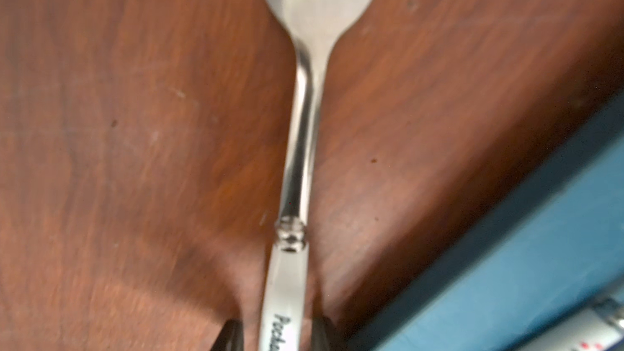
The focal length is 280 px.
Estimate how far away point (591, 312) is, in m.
0.090
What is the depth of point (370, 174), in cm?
6.7
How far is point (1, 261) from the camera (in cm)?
7.3
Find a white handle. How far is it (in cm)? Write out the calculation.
Position in the image: (284, 293)
Edge pixels: (261, 324), (300, 329)
Size in pixels = sqrt((300 - 261)^2 + (329 - 324)^2) = 39 px
Actual size ≈ 1.1 cm
Distance = focal length * actual size / size in pixels = 280 * 1.1 / 39 = 7.9 cm
